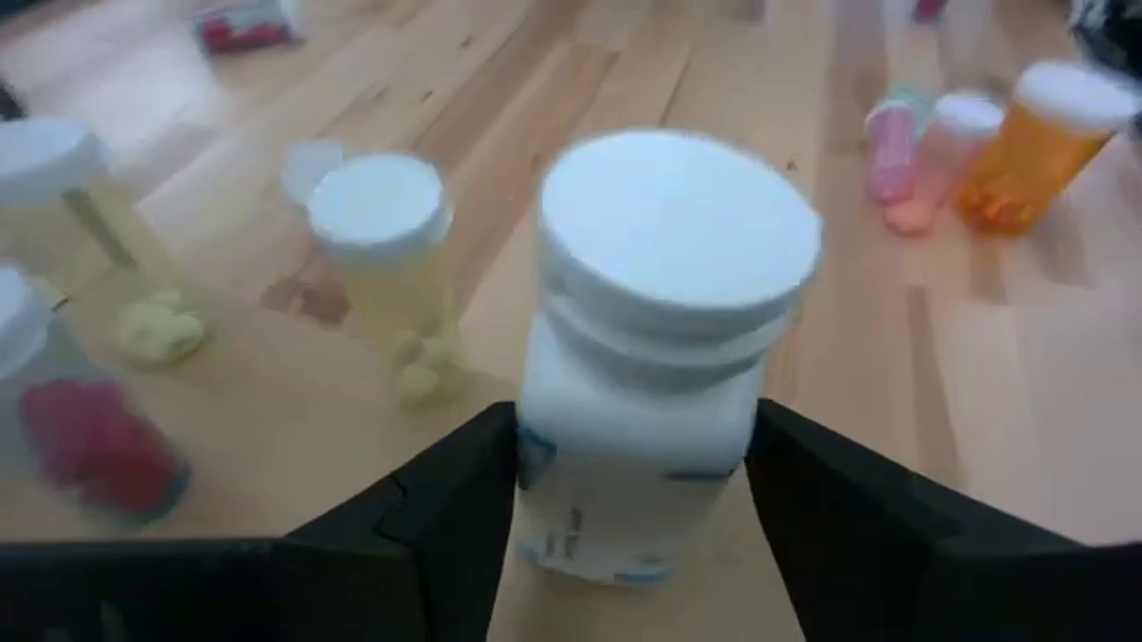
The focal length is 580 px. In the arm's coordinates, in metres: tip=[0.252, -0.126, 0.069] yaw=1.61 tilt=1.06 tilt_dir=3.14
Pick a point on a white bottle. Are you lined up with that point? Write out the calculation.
White bottle: pixel (652, 359)
Spot straight below the gripper: (630, 427)
Error right in the image ≈ -0.003 m
Error up in the image ≈ -0.011 m (measured parallel to the ground, though from here the point appears above the landing spot)
Image right, in the arm's axes = (cos(yaw), sin(yaw)) = (cos(1.61), sin(1.61)) = (-0.039, 0.999)
Image up, in the arm's axes = (-sin(yaw), cos(yaw)) = (-0.999, -0.039)
Move = error right × image right + error up × image up = -0.003 × (-0.039, 0.999) + (-0.011) × (-0.999, -0.039) = (0.011, -0.003) m
Target = tip + move = (0.252, -0.126) + (0.011, -0.003) = (0.263, -0.129) m
Length of the move = √(0.011² + (-0.003)²) = 0.011 m
Lined up (within 0.02 m)? 0.011 < 0.02, so yes
